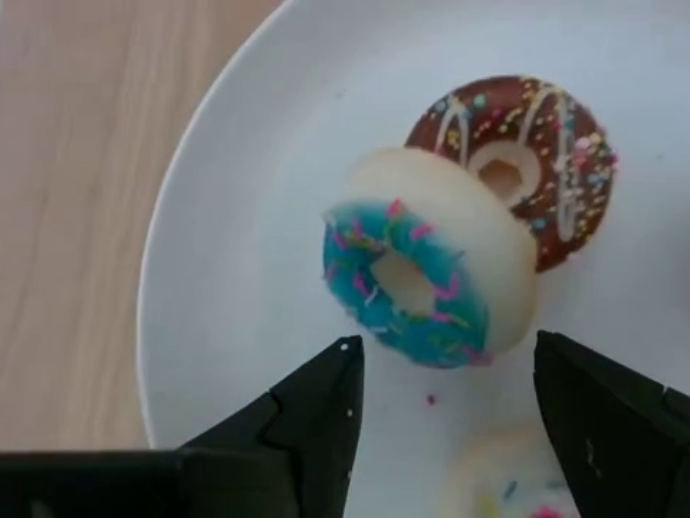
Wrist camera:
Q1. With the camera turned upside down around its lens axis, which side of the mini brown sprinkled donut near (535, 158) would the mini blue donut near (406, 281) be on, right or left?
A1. right

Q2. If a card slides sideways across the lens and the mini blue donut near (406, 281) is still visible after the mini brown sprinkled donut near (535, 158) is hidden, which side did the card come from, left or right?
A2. right

